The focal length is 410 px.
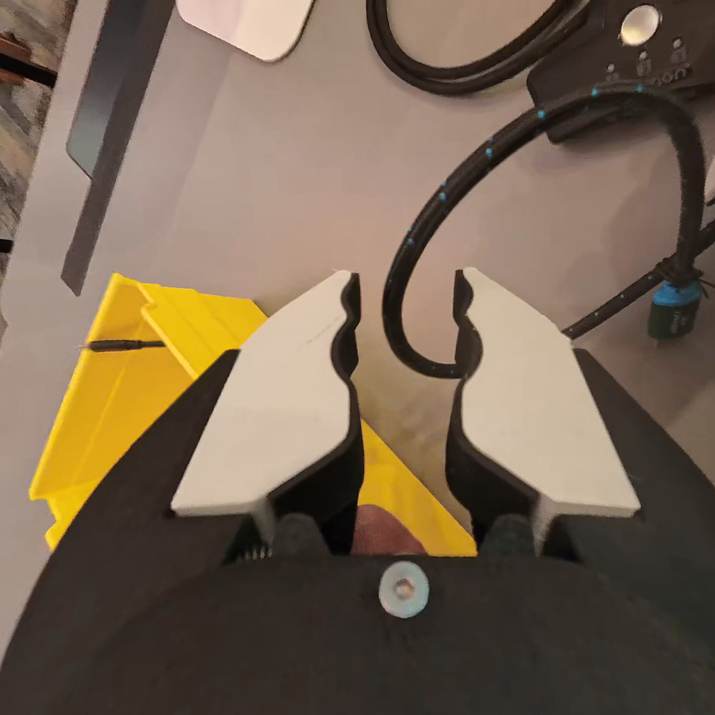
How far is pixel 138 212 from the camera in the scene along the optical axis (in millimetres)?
430

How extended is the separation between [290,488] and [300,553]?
11mm

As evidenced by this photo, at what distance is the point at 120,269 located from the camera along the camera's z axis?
1.501ft

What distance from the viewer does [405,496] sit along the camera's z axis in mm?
251

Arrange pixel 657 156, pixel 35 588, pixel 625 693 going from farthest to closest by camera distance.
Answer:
pixel 657 156, pixel 35 588, pixel 625 693

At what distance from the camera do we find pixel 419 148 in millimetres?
246

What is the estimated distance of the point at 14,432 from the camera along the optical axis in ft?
2.15

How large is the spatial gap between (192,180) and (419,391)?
288 mm

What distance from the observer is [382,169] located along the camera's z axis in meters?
0.26

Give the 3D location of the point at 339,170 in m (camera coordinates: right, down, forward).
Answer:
(-0.012, -0.136, 0.284)

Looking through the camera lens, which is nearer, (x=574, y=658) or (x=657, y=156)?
(x=574, y=658)

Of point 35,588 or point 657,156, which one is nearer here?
point 35,588

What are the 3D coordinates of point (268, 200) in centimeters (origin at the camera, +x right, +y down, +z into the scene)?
(-7.0, -12.8, 32.7)

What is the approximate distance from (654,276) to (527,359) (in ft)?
0.39

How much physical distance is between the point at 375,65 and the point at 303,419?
27.5 centimetres

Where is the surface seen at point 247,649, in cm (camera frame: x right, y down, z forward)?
(-1.1, 3.1, 5.0)

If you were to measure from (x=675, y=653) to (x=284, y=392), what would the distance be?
68 millimetres

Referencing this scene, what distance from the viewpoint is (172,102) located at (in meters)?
0.38

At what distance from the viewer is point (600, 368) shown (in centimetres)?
8.2

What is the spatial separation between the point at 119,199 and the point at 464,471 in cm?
49.9

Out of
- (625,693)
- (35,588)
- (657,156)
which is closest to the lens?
(625,693)

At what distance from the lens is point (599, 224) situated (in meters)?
0.19
